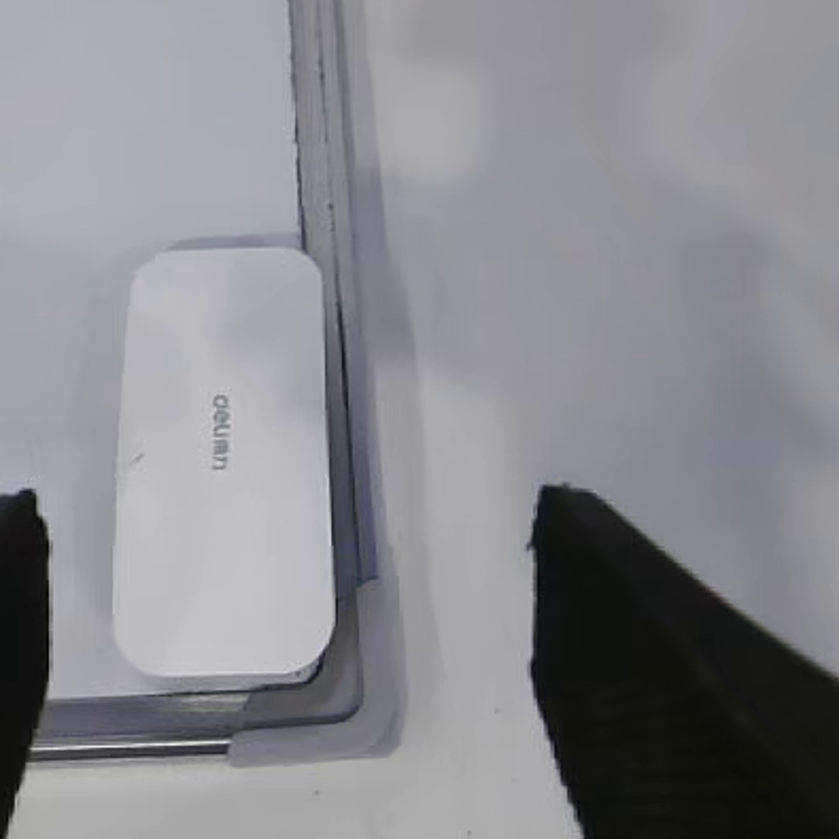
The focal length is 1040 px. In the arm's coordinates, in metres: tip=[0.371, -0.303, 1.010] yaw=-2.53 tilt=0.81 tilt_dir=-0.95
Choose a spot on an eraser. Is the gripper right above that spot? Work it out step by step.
Eraser: at (217, 495)
Spot straight below the gripper: (281, 673)
Gap right in the image ≈ -0.019 m
Gap up in the image ≈ 0.048 m
Image right, in the arm's axes = (cos(yaw), sin(yaw)) = (cos(-2.53), sin(-2.53)) = (-0.819, -0.574)
Image up, in the arm's axes = (-sin(yaw), cos(yaw)) = (0.574, -0.819)
Move = gap right * image right + gap up * image up = -0.019 * (-0.819, -0.574) + 0.048 * (0.574, -0.819) = (0.043, -0.028) m
Goal = tip + move = (0.371, -0.303) + (0.043, -0.028) = (0.414, -0.331) m
Distance to move = sqrt(0.043^2 + (-0.028)^2) = 0.051 m
Lined up (within 0.02 m)? 0.051 >= 0.02, so no
